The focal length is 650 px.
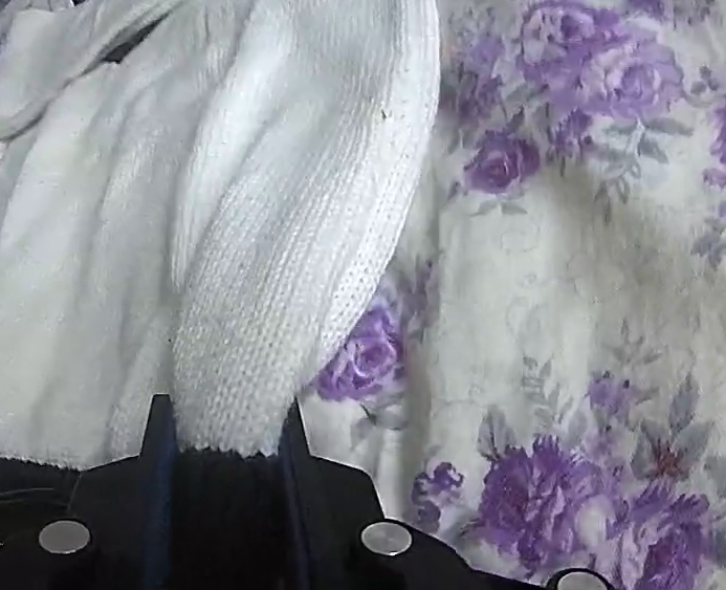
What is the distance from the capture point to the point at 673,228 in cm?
10.5

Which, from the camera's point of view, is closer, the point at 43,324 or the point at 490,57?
the point at 490,57

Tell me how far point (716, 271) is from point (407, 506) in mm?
66

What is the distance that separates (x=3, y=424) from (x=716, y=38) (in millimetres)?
219

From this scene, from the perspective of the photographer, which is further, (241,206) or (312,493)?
(241,206)

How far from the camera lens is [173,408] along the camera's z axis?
0.13 m

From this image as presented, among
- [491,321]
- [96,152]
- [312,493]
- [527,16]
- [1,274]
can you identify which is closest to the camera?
[312,493]

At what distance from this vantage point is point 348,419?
123 millimetres

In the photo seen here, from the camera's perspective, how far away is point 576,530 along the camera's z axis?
93 millimetres

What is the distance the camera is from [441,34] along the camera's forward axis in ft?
0.56

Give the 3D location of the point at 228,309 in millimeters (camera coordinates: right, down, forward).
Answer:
(-28, 3, 134)

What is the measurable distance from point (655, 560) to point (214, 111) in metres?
0.16

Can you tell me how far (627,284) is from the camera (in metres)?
0.11

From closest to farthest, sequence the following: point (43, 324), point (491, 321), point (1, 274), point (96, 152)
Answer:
point (491, 321)
point (43, 324)
point (1, 274)
point (96, 152)

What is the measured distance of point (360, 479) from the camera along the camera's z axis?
10.0cm

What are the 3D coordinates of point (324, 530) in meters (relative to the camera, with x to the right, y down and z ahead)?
(-0.004, 0.034, 0.088)

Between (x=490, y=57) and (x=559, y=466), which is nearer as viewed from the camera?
(x=559, y=466)

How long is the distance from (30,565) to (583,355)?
0.09m

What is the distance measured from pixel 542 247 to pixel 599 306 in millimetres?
18

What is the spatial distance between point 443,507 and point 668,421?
0.04 m

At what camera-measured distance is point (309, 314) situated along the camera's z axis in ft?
0.42

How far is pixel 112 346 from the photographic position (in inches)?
6.91

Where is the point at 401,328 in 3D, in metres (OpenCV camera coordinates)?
(0.008, 0.007, 0.130)
